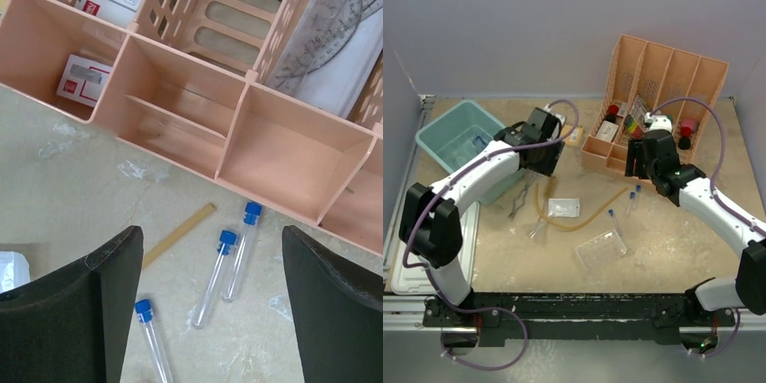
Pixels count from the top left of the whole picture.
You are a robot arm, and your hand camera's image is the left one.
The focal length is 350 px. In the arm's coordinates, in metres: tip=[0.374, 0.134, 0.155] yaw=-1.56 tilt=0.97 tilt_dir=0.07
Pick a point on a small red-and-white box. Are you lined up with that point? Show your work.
Small red-and-white box: at (82, 80)
Going straight down, the gripper lands at: (230, 227)
Gap right in the picture ~ -0.121 m
Gap up in the picture ~ 0.123 m
Picture right, in the arm's axes = (cos(yaw), sin(yaw)) = (cos(-1.56), sin(-1.56)) = (0.011, -1.000)
Picture up, in the arm's axes = (-sin(yaw), cos(yaw)) = (1.000, 0.011)
Move = gap right * picture right + gap up * picture up = -0.121 * (0.011, -1.000) + 0.123 * (1.000, 0.011) = (0.122, 0.122) m
Target = tip + move = (0.374, 0.134) + (0.122, 0.122) = (0.496, 0.256) m
Distance to move = sqrt(0.122**2 + 0.122**2) = 0.173 m
Lined up (within 0.02 m)? 0.173 >= 0.02, so no
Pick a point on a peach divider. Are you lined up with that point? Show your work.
Peach divider: at (286, 135)
Going straight down, the gripper lands at: (230, 227)
Gap right in the picture ~ 0.044 m
Gap up in the picture ~ 0.070 m
Picture right, in the arm's axes = (cos(yaw), sin(yaw)) = (cos(-1.56), sin(-1.56)) = (0.011, -1.000)
Picture up, in the arm's axes = (-sin(yaw), cos(yaw)) = (1.000, 0.011)
Move = gap right * picture right + gap up * picture up = 0.044 * (0.011, -1.000) + 0.070 * (1.000, 0.011) = (0.070, -0.043) m
Target = tip + move = (0.374, 0.134) + (0.070, -0.043) = (0.444, 0.091) m
Distance to move = sqrt(0.070**2 + (-0.043)**2) = 0.082 m
Lined up (within 0.02 m)? 0.082 >= 0.02, so no
